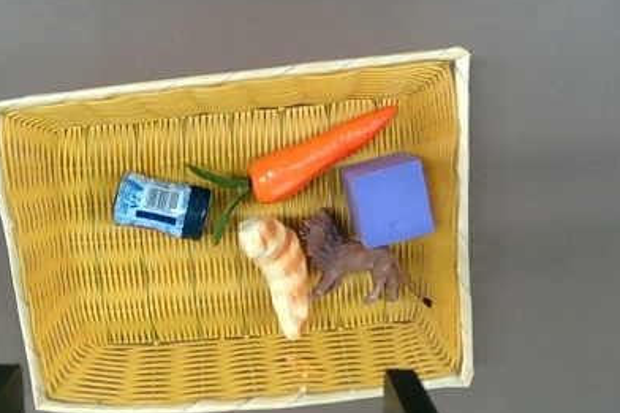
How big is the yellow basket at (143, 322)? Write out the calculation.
Actual size ≈ 37.7 cm
Edge pixels: (11, 267), (465, 216)
Size in the image = √((465 − 11)² + (267 − 216)²) = 457 px
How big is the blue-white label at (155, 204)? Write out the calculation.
Actual size ≈ 5.8 cm
Edge pixels: (118, 196), (186, 211)
Size in the image = √((186 − 118)² + (211 − 196)²) = 70 px
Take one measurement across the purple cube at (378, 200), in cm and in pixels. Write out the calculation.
Actual size ≈ 6.2 cm
Edge pixels: (350, 207), (426, 191)
Size in the image = √((426 − 350)² + (207 − 191)²) = 78 px
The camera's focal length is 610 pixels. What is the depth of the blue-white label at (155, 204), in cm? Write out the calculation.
Depth = focal length × actual size / size in the image = 610 × 5.8 / 70 = 50.5 cm
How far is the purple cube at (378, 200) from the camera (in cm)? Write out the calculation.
Depth = focal length × actual size / size in the image = 610 × 6.2 / 78 = 48.5 cm
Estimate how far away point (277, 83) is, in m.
0.483
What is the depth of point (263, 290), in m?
0.570
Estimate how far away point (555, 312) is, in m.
0.574
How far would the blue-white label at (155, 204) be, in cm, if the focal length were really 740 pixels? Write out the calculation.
Depth = focal length × actual size / size in the image = 740 × 5.8 / 70 = 61.3 cm
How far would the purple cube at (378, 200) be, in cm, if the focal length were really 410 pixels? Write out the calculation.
Depth = focal length × actual size / size in the image = 410 × 6.2 / 78 = 32.6 cm
